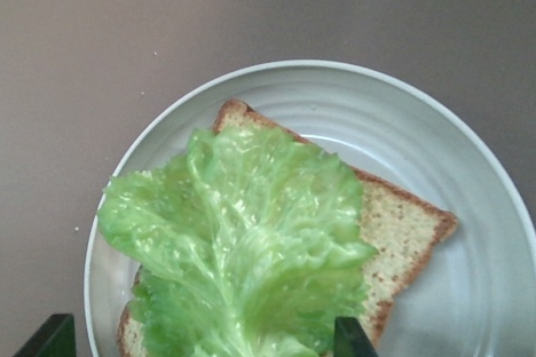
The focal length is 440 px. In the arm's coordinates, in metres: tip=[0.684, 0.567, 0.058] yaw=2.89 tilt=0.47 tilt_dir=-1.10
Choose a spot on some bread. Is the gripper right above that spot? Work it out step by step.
Bread: pixel (403, 231)
Where the gripper would land: (215, 324)
Offset right in the picture: about 0.073 m
Offset up in the picture: about 0.035 m
Picture right, in the arm's axes = (cos(yaw), sin(yaw)) = (cos(2.89), sin(2.89)) = (-0.969, 0.249)
Picture up, in the arm's axes = (-sin(yaw), cos(yaw)) = (-0.249, -0.969)
Move = offset right * picture right + offset up * picture up = 0.073 * (-0.969, 0.249) + 0.035 * (-0.249, -0.969) = (-0.079, -0.016) m
Target = tip + move = (0.684, 0.567) + (-0.079, -0.016) = (0.605, 0.551) m
Distance to move = sqrt((-0.079)^2 + (-0.016)^2) = 0.081 m
Lined up (within 0.02 m)? 0.081 >= 0.02, so no
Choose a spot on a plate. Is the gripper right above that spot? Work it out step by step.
Plate: pixel (469, 330)
Where the gripper would land: (215, 324)
Offset right in the picture: about 0.094 m
Offset up in the picture: about -0.005 m
Picture right, in the arm's axes = (cos(yaw), sin(yaw)) = (cos(2.89), sin(2.89)) = (-0.969, 0.249)
Picture up, in the arm's axes = (-sin(yaw), cos(yaw)) = (-0.249, -0.969)
Move = offset right * picture right + offset up * picture up = 0.094 * (-0.969, 0.249) + (-0.005) * (-0.249, -0.969) = (-0.090, 0.028) m
Target = tip + move = (0.684, 0.567) + (-0.090, 0.028) = (0.594, 0.595) m
Distance to move = sqrt((-0.090)^2 + 0.028^2) = 0.094 m
Lined up (within 0.02 m)? 0.094 >= 0.02, so no
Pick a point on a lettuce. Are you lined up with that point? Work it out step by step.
Lettuce: pixel (246, 255)
Where the gripper would land: (215, 324)
Offset right in the picture: about 0.013 m
Offset up in the picture: about 0.026 m
Picture right, in the arm's axes = (cos(yaw), sin(yaw)) = (cos(2.89), sin(2.89)) = (-0.969, 0.249)
Picture up, in the arm's axes = (-sin(yaw), cos(yaw)) = (-0.249, -0.969)
Move = offset right * picture right + offset up * picture up = 0.013 * (-0.969, 0.249) + 0.026 * (-0.249, -0.969) = (-0.019, -0.022) m
Target = tip + move = (0.684, 0.567) + (-0.019, -0.022) = (0.665, 0.545) m
Distance to move = sqrt((-0.019)^2 + (-0.022)^2) = 0.029 m
Lined up (within 0.02 m)? 0.029 >= 0.02, so no
